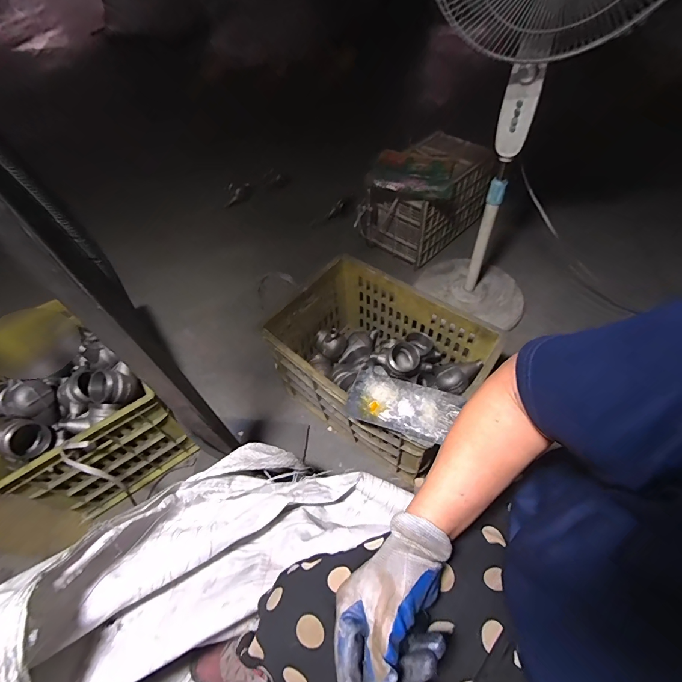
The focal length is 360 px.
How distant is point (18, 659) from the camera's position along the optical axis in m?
0.395

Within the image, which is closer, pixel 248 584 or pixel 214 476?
pixel 248 584

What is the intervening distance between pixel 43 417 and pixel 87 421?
0.098 m

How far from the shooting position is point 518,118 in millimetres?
823

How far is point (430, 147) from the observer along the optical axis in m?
1.427

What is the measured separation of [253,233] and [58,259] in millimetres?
1721

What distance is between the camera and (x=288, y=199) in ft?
6.518

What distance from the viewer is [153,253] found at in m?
1.534

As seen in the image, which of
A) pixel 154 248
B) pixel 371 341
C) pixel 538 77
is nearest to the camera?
pixel 538 77

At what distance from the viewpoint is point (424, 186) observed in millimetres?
1231

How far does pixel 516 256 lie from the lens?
1.539 meters

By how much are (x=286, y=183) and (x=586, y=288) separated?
1.525m

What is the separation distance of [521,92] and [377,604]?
38.09 inches

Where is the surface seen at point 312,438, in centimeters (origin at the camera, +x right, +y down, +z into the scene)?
(-8.2, 28.1, 103.4)

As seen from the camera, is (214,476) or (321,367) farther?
(321,367)

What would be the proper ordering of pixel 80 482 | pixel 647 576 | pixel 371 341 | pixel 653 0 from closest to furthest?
pixel 647 576 < pixel 653 0 < pixel 80 482 < pixel 371 341

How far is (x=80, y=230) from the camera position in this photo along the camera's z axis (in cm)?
35.3

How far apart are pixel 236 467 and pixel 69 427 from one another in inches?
17.06

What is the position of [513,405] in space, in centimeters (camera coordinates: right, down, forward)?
(16.2, 6.1, 33.8)

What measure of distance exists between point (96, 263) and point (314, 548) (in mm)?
523

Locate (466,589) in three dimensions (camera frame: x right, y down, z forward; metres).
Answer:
(0.127, 0.251, 0.363)

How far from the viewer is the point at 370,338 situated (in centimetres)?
115.3
